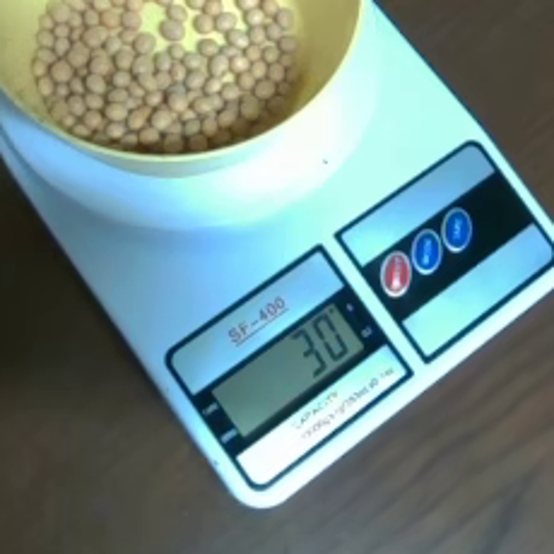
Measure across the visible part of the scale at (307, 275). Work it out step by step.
True size ≈ 15.1 cm
Opposite edges: (106, 307), (429, 67)
Apparent size = √((429 - 106)² + (307 - 67)²) = 402 px
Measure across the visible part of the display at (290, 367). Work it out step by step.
True size ≈ 5.2 cm
Opposite edges: (226, 416), (348, 325)
Apparent size = √((348 - 226)² + (416 - 325)²) = 152 px
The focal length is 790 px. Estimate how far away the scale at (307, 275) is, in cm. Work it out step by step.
Depth = focal length × true size / apparent size = 790 × 15.1 / 402 = 29.7 cm
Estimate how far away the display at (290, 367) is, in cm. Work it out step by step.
Depth = focal length × true size / apparent size = 790 × 5.2 / 152 = 27.0 cm
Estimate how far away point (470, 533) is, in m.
0.267
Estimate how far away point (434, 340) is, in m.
0.275
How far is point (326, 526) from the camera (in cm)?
26.5
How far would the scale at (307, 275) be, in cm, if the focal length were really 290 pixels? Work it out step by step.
Depth = focal length × true size / apparent size = 290 × 15.1 / 402 = 10.9 cm
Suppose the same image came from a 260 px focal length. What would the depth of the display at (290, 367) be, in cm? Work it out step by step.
Depth = focal length × true size / apparent size = 260 × 5.2 / 152 = 8.9 cm
